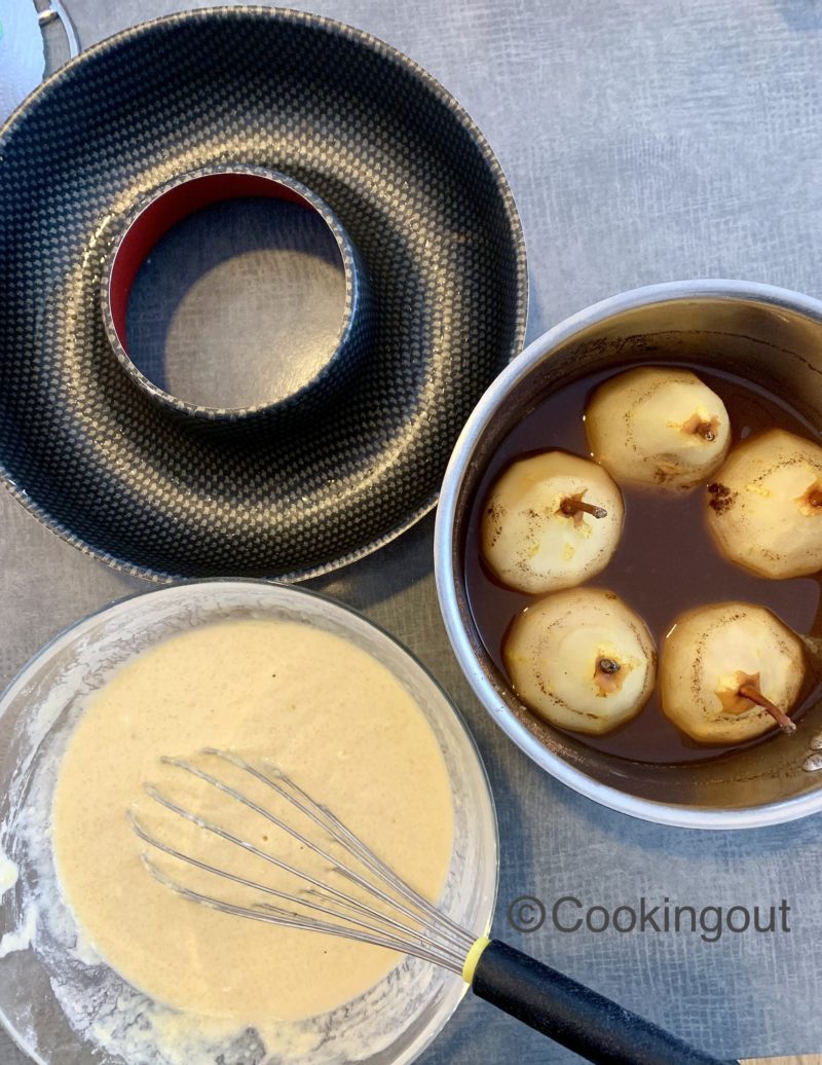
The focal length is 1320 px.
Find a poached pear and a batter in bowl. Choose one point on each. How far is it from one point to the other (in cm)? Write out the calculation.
Poached pear: at (582, 659), depth ≈ 53.6 cm
Batter in bowl: at (255, 722), depth ≈ 60.8 cm
Difference in the image plane ≈ 14.5 cm
Depth difference = 60.8 − 53.6 = 7.2 cm
Distance = √(difference in the image plane² + depth difference²) = √(14.5² + 7.2²) = 16.2 cm
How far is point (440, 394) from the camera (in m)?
0.607
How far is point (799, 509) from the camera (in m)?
0.538
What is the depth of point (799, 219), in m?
0.637
